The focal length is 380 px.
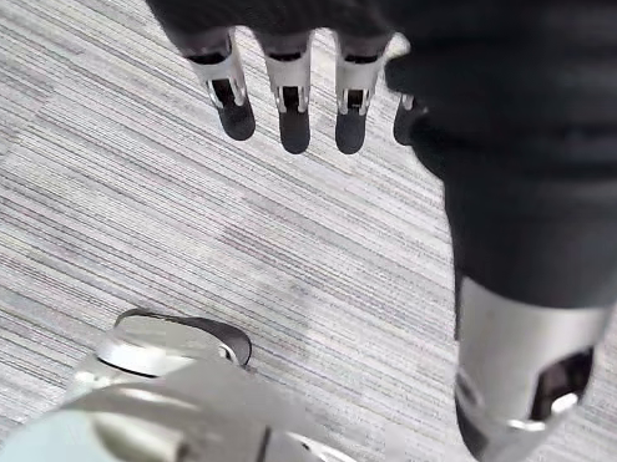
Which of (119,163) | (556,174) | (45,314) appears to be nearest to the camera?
(556,174)

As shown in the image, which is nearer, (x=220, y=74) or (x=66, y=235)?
(x=220, y=74)

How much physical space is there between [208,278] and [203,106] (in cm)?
27.1

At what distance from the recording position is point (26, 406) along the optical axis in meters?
0.498

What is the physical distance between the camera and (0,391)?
0.497m

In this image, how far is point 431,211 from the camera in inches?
25.23

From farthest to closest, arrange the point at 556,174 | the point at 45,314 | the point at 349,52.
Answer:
the point at 45,314, the point at 349,52, the point at 556,174

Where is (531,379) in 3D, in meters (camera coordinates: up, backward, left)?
(-0.030, -0.072, -0.045)

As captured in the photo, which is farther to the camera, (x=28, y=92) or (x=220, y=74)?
(x=28, y=92)

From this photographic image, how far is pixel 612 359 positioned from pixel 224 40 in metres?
0.832

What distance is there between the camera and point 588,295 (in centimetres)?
6.1

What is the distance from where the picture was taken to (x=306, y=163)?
620 millimetres

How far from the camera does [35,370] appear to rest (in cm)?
50.7

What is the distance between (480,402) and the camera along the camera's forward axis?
8.1 centimetres

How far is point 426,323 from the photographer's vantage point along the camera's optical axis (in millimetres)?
598

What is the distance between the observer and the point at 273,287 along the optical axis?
573mm

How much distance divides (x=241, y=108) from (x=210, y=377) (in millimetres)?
160

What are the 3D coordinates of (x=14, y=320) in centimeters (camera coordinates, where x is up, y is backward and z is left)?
(-11.7, -51.6, 38.1)

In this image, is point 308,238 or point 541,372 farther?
point 308,238

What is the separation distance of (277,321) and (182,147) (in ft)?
0.993

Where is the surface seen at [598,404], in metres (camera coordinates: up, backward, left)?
(-0.305, -0.619, -0.510)

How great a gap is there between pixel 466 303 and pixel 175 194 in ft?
1.829

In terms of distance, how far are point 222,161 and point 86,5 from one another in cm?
31.9
